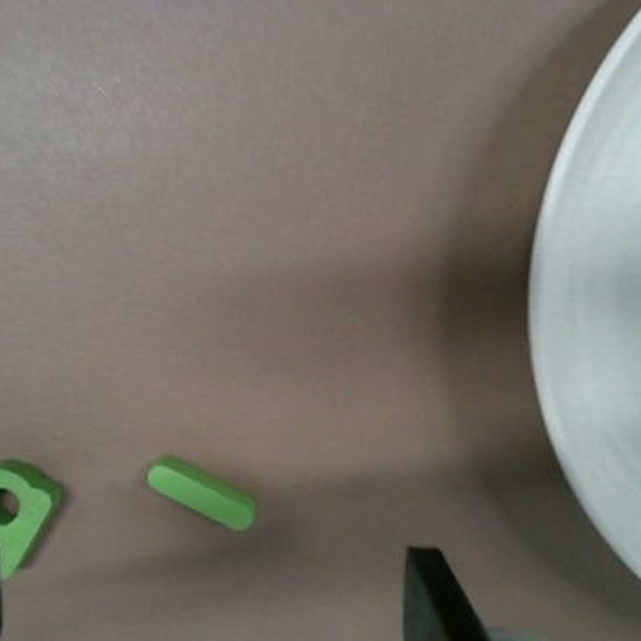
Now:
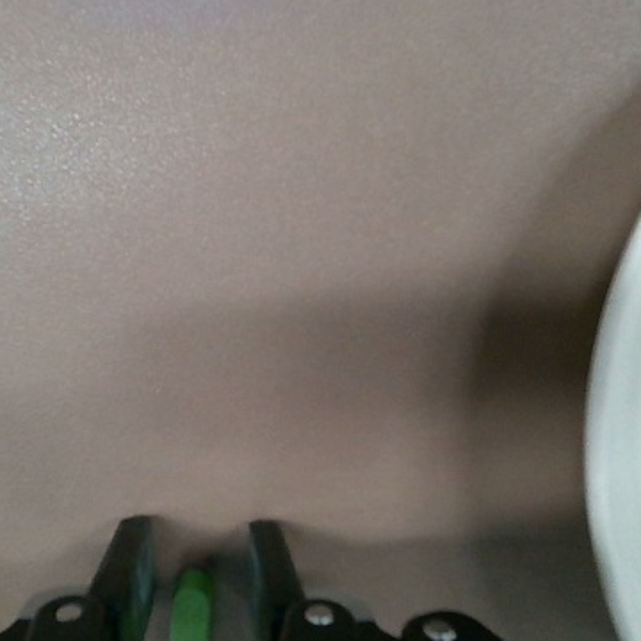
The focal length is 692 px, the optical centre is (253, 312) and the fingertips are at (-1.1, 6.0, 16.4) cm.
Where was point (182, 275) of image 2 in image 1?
[209, 204]
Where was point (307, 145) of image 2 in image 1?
[306, 93]
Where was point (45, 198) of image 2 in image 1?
[95, 148]
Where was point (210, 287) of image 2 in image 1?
[233, 214]
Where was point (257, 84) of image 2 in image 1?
[262, 45]
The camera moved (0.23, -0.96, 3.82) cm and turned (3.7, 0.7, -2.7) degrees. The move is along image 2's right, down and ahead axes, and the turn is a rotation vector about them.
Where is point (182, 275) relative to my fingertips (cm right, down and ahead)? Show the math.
In image 1: (209, 204)
Lens distortion: small
With the camera's turn undone = (209, 204) rotated by (-3.7, -0.7, 2.7) degrees = (205, 247)
Parallax in y = 247 − 275 = -28 px
Pixels from centre = 247 − 312 = -65 px
Depth = (focal length × move down − pixels from centre × move ahead) ÷ parallax = (692 × (-0.96) − (-65) × 3.82) ÷ (-28) = (-664.32 − (-248.3)) ÷ (-28) = -416.02 ÷ (-28) = 14.9 cm
Right of the camera = (x − centre x) × depth ÷ focal length = (182 − 253) × 14.9 ÷ 692 = -1.5 cm
Down from the camera = (y − centre y) × depth ÷ focal length = (275 − 312) × 14.9 ÷ 692 = -0.8 cm
Offset = (right, down, depth) − fingertips = (-1.5, -0.8, 14.9) − (-1.1, 6.0, 16.4) = (-0.4, -6.8, -1.5) cm
Is that point where the fingertips would close? no
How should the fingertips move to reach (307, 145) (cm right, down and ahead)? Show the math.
In image 1: (306, 93)
Lens distortion: small
With the camera's turn undone = (306, 93) rotated by (-3.7, -0.7, 2.7) degrees = (306, 144)
Parallax in x = 306 − 307 = -1 px, too small to triangulate
Estimated depth ≈ 14.8 cm
Right of the camera = (x − centre x) × depth ÷ focal length = (307 − 253) × 14.8 ÷ 692 = 1.2 cm
Down from the camera = (y − centre y) × depth ÷ focal length = (145 − 312) × 14.8 ÷ 692 = -3.6 cm
Offset = (right, down, depth) − fingertips = (1.2, -3.6, 14.8) − (-1.1, 6.0, 16.4) = (2.3, -9.6, -1.6) cm
Is that point where the fingertips would close? no
